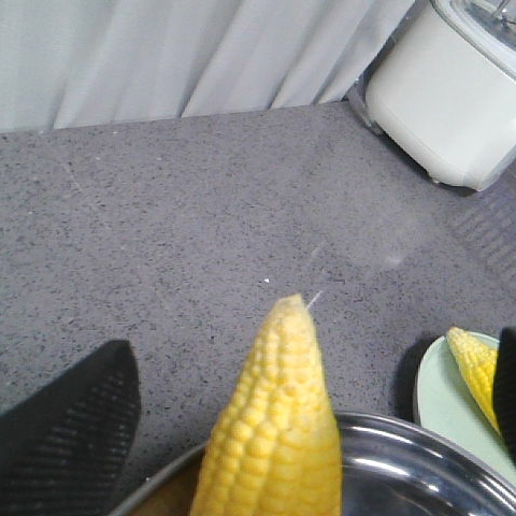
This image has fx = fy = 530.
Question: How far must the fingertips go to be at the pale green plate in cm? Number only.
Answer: 33

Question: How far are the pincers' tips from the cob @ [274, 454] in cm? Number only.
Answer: 3

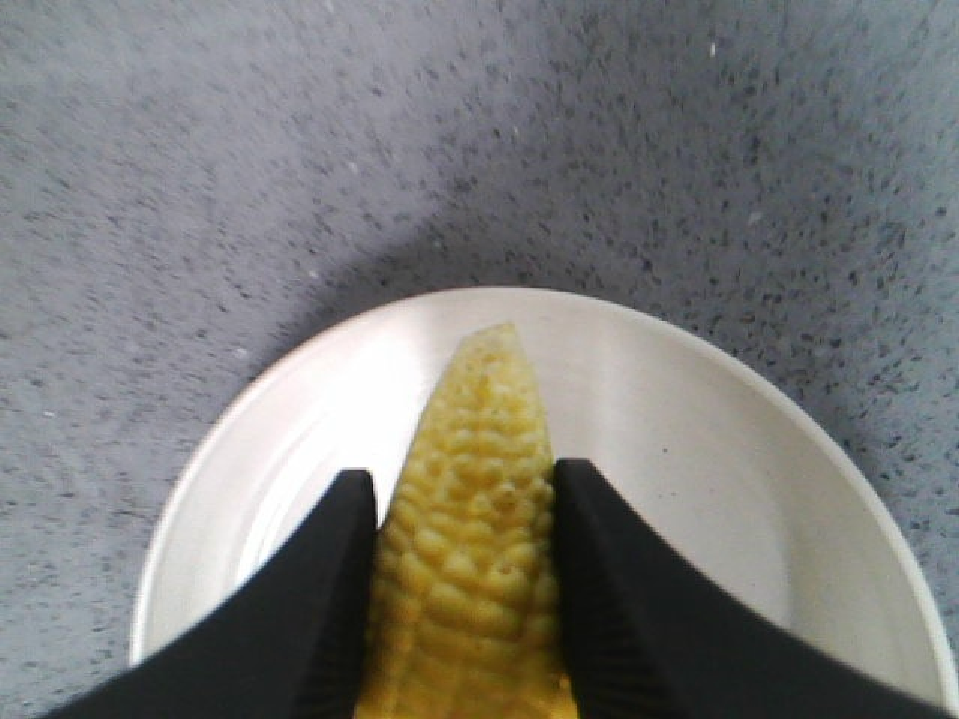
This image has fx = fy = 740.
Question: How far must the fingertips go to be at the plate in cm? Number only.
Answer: 8

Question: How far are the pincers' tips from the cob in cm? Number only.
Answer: 2

